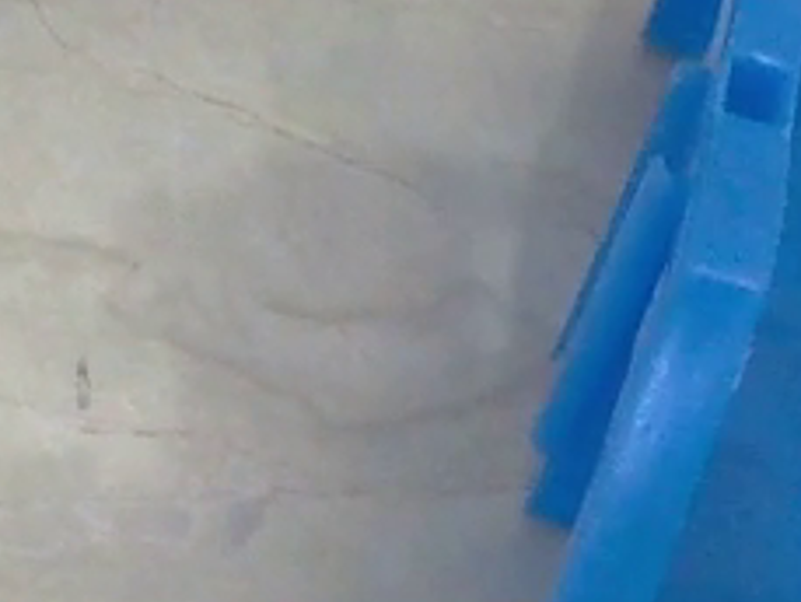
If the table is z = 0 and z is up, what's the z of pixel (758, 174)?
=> 0.112 m.
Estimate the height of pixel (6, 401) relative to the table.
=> 0.000 m.
